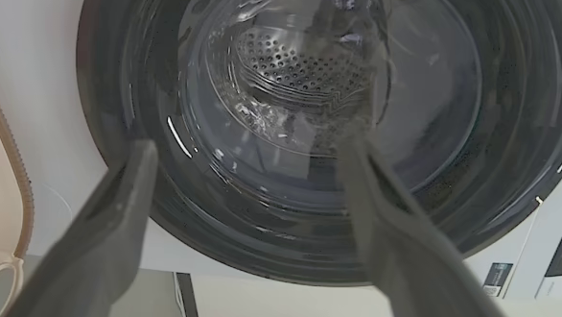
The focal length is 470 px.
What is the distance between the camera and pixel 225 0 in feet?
1.627

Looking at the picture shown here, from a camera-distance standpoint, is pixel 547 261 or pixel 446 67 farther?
pixel 547 261

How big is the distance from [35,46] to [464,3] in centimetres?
47.1

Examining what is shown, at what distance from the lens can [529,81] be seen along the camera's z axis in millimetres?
482

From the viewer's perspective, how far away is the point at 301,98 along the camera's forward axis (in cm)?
58.4

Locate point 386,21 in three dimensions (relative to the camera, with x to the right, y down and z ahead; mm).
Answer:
(114, -148, 507)

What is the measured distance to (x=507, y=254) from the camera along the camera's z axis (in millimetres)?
676

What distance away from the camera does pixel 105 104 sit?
0.523 metres

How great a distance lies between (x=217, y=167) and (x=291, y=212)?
0.113 metres

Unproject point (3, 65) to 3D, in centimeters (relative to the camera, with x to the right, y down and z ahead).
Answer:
(-33.9, -11.2, 54.6)

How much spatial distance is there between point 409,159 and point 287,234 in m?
0.182

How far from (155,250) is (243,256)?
150mm

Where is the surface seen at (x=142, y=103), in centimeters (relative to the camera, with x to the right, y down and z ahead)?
(-16.0, -6.3, 53.0)

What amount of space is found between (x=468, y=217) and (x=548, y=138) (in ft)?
0.404

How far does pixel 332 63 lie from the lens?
0.554 metres

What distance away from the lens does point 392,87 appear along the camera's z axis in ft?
1.801

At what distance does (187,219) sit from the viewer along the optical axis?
62.0 cm

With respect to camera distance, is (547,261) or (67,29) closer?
(67,29)

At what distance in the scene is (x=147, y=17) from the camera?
47.6cm

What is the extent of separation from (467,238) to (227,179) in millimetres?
298
